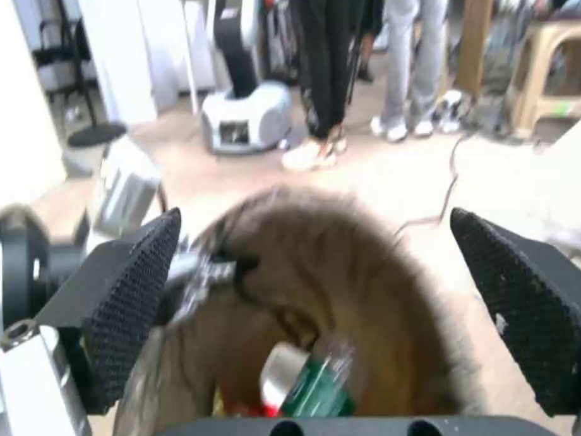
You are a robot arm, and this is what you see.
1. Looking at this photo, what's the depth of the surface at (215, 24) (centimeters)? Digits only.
167.0
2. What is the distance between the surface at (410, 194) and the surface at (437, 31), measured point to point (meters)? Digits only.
0.795
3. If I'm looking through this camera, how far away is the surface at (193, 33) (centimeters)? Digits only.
286.3
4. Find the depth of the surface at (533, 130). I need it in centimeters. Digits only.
175.8
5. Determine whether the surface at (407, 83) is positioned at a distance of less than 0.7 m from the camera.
no
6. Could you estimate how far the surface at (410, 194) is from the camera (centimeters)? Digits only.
136.7
